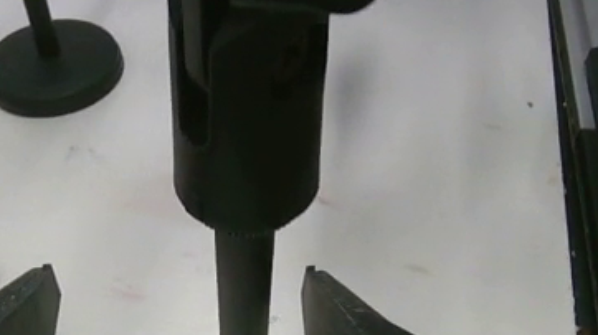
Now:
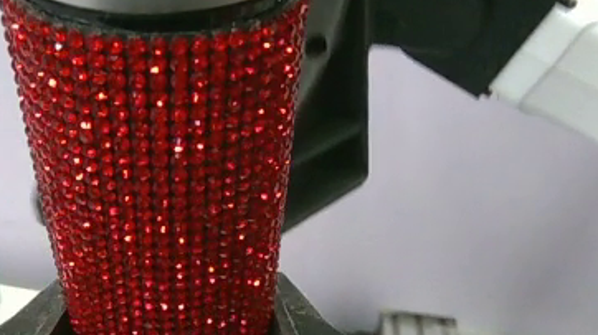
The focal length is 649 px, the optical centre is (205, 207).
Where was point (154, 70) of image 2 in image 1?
moved
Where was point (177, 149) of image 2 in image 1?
moved
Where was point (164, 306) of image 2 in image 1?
moved
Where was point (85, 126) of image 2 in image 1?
moved
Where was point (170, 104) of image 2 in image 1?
moved
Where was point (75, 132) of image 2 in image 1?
moved
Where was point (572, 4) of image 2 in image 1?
out of view
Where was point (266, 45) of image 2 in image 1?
moved
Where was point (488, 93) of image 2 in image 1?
out of view
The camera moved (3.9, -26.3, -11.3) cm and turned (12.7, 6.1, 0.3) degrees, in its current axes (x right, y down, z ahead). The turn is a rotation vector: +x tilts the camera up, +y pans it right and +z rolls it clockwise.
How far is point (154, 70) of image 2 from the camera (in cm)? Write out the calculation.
Match in image 1: it moved, so can't triangulate
Depth ≈ 6.8 cm
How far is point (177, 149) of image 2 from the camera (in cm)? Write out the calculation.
Match in image 1: it moved, so can't triangulate
Depth ≈ 7.5 cm
